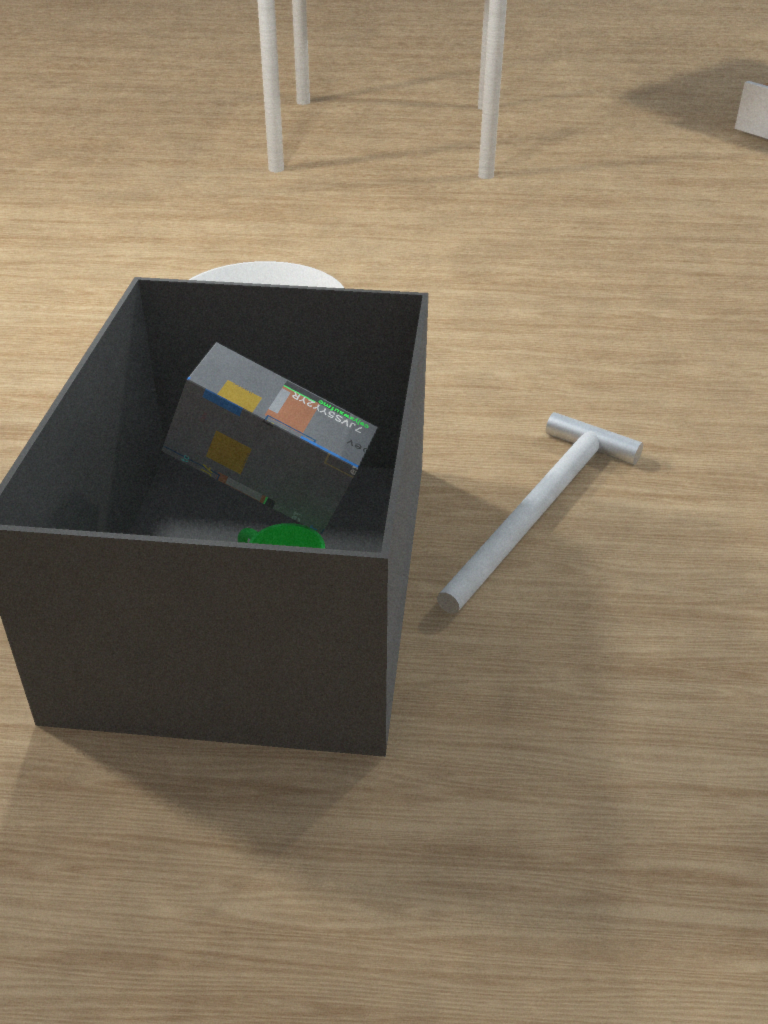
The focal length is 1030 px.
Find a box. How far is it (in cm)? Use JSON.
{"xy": [267, 437], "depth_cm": 89.6}
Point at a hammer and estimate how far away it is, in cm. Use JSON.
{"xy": [537, 502], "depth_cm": 107.8}
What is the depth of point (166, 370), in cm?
110.7
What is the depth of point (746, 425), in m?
1.24
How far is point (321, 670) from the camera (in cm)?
79.4
